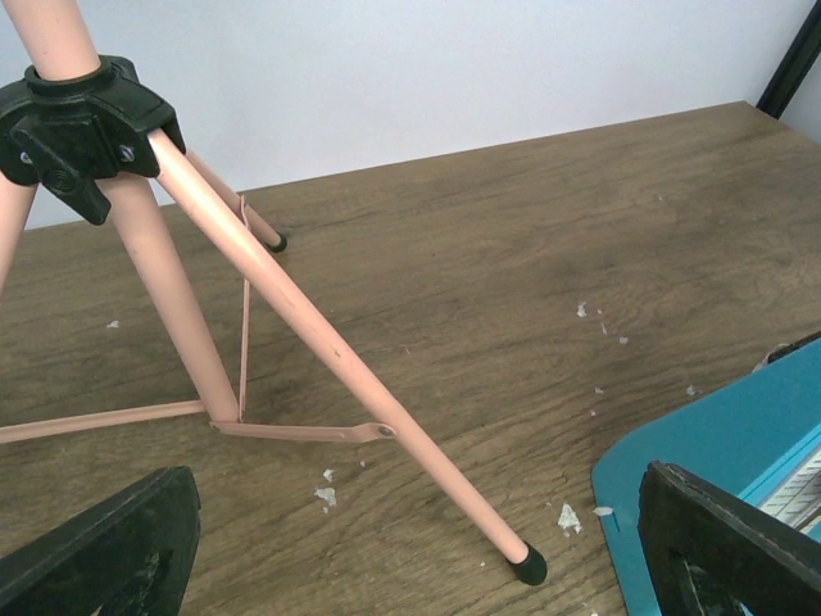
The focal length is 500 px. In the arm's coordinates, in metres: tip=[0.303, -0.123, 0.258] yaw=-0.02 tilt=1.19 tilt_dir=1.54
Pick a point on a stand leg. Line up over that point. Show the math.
Stand leg: at (135, 211)
Where the gripper would land: below the image
Error right in the image ≈ -0.112 m
Error up in the image ≈ 0.127 m
Image right, in the arm's axes = (cos(yaw), sin(yaw)) = (cos(-0.02), sin(-0.02)) = (1.000, -0.020)
Image up, in the arm's axes = (-sin(yaw), cos(yaw)) = (0.020, 1.000)
Move = error right × image right + error up × image up = -0.112 × (1.000, -0.020) + 0.127 × (0.020, 1.000) = (-0.109, 0.129) m
Target = tip + move = (0.303, -0.123) + (-0.109, 0.129) = (0.194, 0.006) m
Distance to move = √((-0.109)² + 0.129²) = 0.169 m
Already lined up (within 0.02 m)? 0.169 ≥ 0.02, so no
